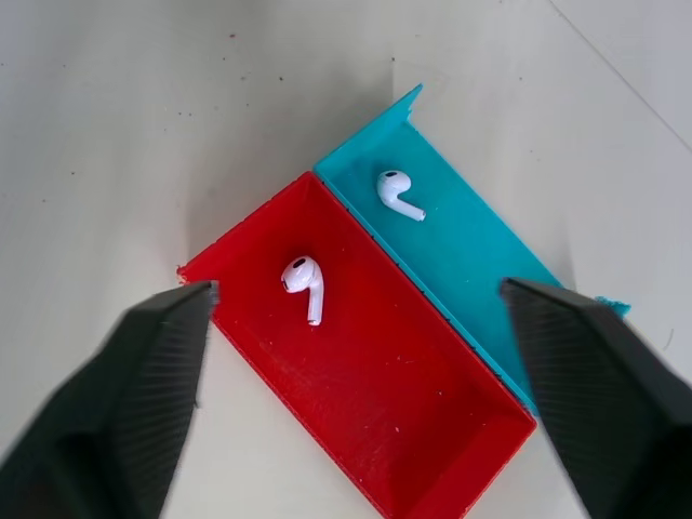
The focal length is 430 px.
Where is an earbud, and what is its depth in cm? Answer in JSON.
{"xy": [393, 183], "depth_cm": 26.0}
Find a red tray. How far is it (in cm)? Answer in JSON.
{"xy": [383, 383], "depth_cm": 24.8}
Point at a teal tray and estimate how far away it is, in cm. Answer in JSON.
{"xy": [457, 254], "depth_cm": 27.1}
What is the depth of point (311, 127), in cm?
27.4
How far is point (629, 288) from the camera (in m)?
0.28
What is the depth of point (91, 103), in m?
0.26
